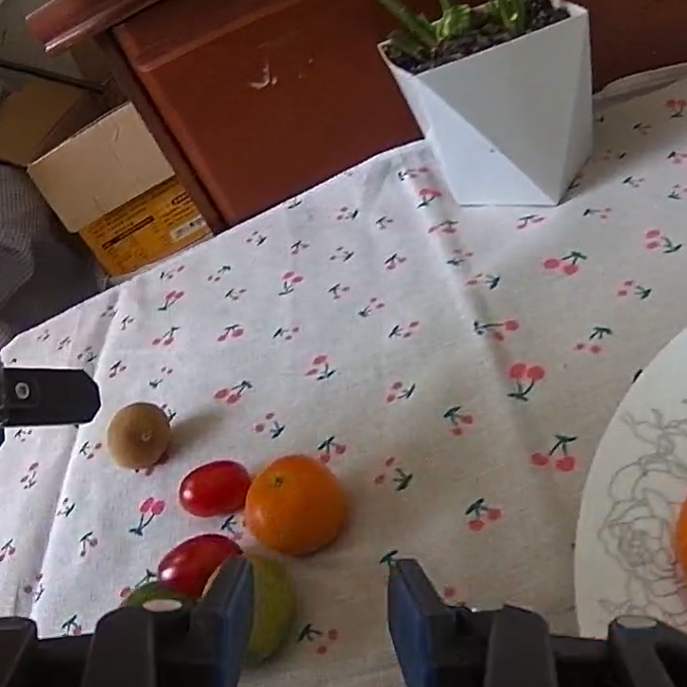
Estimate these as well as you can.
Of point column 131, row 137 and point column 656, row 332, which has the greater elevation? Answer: Point column 131, row 137.
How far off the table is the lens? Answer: About 0.175 m.
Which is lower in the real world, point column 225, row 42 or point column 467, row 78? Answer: Point column 467, row 78.
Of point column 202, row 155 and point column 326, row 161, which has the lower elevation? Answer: Point column 326, row 161.
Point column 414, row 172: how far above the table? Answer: About 0.000 m.
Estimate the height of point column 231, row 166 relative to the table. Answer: About 0.038 m.
